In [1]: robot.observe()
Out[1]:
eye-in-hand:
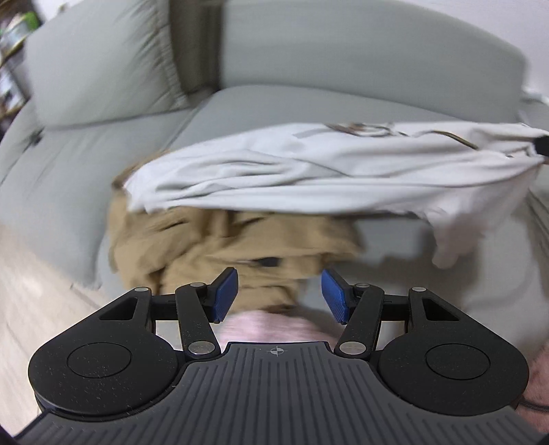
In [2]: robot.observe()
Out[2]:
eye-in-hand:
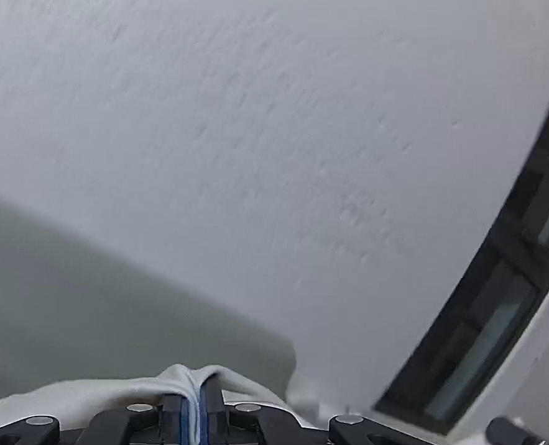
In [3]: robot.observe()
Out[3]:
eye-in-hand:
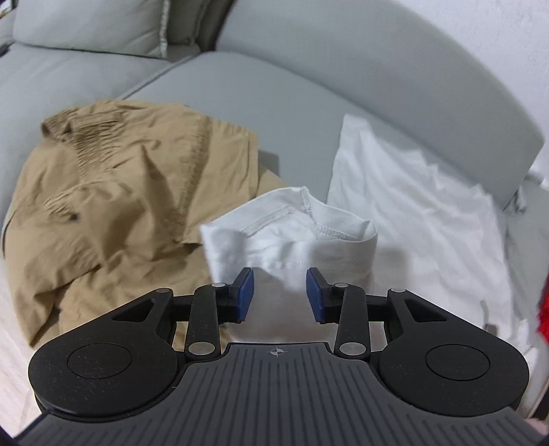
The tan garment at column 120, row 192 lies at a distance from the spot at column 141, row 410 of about 14.3 centimeters.
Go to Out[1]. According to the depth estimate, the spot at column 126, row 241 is 30.8 centimeters from the camera.
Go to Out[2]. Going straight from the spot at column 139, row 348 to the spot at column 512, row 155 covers 98.8 centimeters.
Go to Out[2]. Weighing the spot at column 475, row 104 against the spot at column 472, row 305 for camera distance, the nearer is the spot at column 475, row 104.
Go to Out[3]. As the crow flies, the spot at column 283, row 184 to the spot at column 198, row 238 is 10.6 centimeters.
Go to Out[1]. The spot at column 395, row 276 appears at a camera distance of 28.9 centimeters.
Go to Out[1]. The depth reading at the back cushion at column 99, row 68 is 46.5 centimeters.
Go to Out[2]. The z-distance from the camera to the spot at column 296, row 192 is 94.4 centimeters.
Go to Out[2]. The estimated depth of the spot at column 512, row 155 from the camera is 107.6 centimeters.
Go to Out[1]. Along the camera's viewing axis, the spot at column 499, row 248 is 29.1 centimeters out.
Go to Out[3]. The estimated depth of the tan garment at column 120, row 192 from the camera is 14.4 centimeters.
